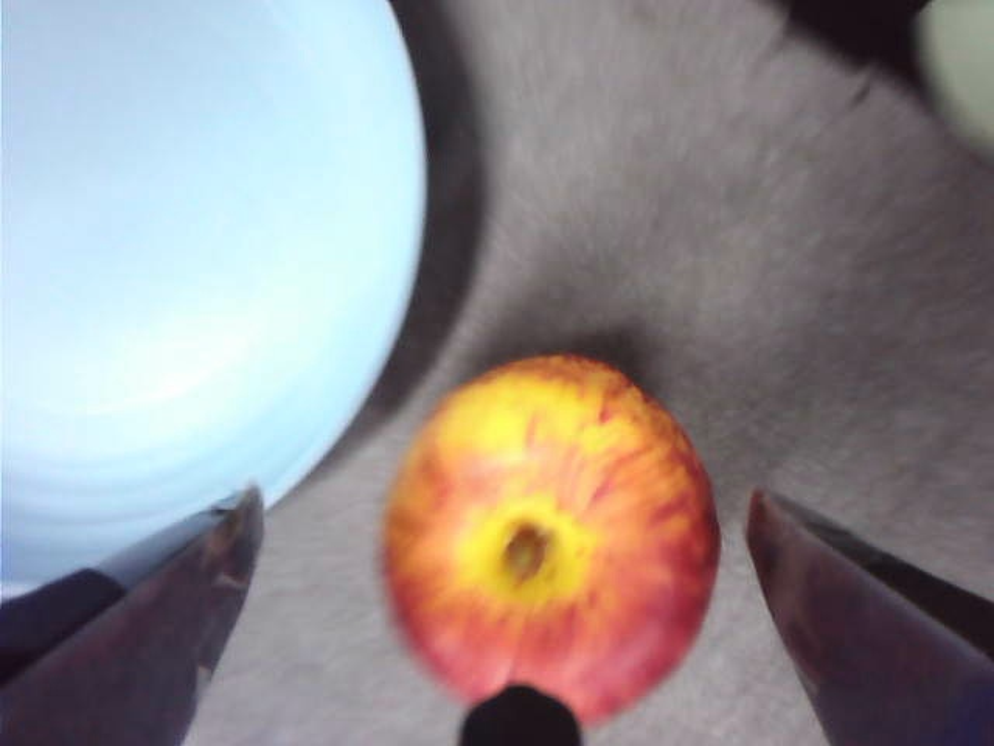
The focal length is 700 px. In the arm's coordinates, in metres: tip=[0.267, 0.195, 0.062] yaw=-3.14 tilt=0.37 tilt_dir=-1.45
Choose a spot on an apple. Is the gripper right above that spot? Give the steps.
Apple: at (552, 536)
Going straight down, the gripper lands at: (508, 506)
Offset right in the picture ≈ 0.008 m
Offset up in the picture ≈ -0.005 m
Picture right, in the arm's axes = (cos(yaw), sin(yaw)) = (cos(-3.14), sin(-3.14)) = (-1.000, -0.002)
Picture up, in the arm's axes = (-sin(yaw), cos(yaw)) = (0.002, -1.000)
Move = offset right × picture right + offset up × picture up = 0.008 × (-1.000, -0.002) + (-0.005) × (0.002, -1.000) = (-0.008, 0.005) m
Target = tip + move = (0.267, 0.195) + (-0.008, 0.005) = (0.259, 0.200) m
Distance to move = √((-0.008)² + 0.005²) = 0.009 m
Lined up (within 0.02 m)? 0.009 < 0.02, so yes
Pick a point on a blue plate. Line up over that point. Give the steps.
Blue plate: at (173, 264)
Going straight down, the gripper lands at: (508, 506)
Offset right in the picture ≈ -0.094 m
Offset up in the picture ≈ 0.052 m
Picture right, in the arm's axes = (cos(yaw), sin(yaw)) = (cos(-3.14), sin(-3.14)) = (-1.000, -0.002)
Picture up, in the arm's axes = (-sin(yaw), cos(yaw)) = (0.002, -1.000)
Move = offset right × picture right + offset up × picture up = -0.094 × (-1.000, -0.002) + 0.052 × (0.002, -1.000) = (0.094, -0.052) m
Target = tip + move = (0.267, 0.195) + (0.094, -0.052) = (0.361, 0.143) m
Distance to move = √(0.094² + (-0.052)²) = 0.107 m
Lined up to begin with (within 0.02 m)? 0.107 ≥ 0.02, so no
